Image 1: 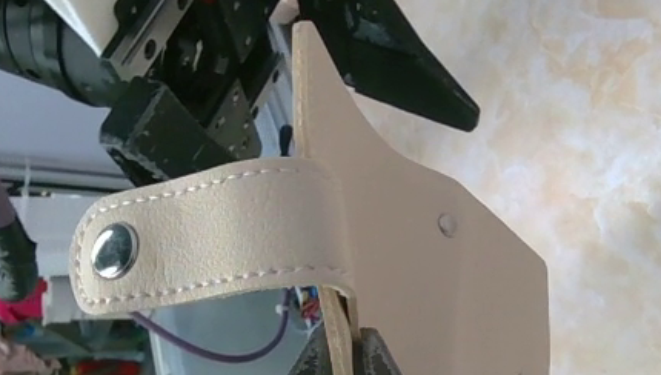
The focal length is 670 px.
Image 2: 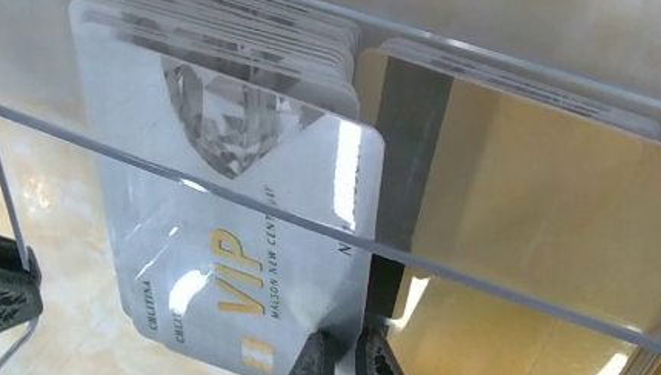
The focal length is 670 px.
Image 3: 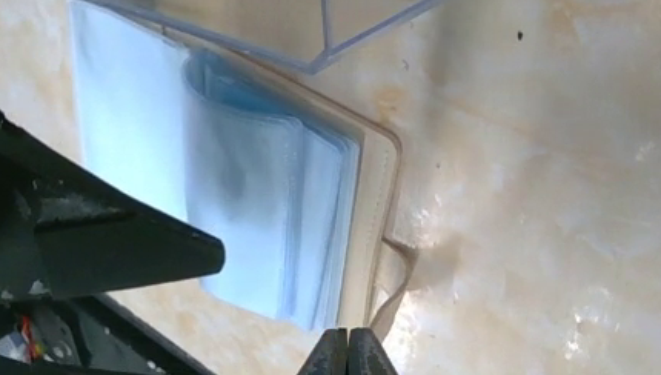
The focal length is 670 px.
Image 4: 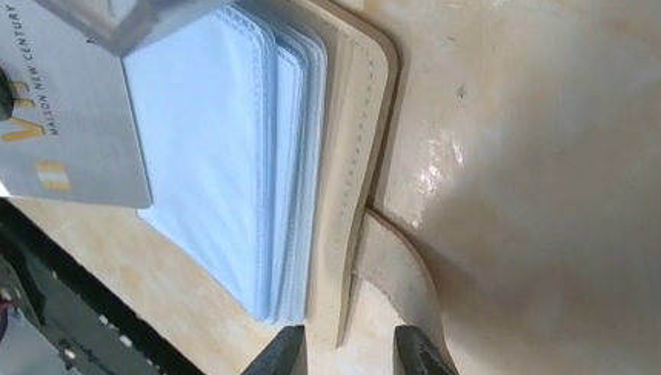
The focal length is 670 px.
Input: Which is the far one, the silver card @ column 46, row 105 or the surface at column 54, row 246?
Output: the surface at column 54, row 246
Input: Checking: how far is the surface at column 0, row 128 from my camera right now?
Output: 0.184 meters
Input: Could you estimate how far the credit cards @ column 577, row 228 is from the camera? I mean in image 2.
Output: 0.126 meters
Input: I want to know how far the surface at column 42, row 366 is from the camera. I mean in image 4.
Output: 0.568 meters
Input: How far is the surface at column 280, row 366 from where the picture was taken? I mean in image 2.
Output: 0.156 meters
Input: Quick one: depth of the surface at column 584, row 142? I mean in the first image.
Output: 0.384 meters
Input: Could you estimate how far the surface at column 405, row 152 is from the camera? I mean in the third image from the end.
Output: 0.133 meters
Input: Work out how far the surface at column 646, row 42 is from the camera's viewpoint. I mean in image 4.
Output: 0.086 meters
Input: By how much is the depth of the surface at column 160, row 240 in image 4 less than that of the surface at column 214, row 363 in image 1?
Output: 0.613 meters
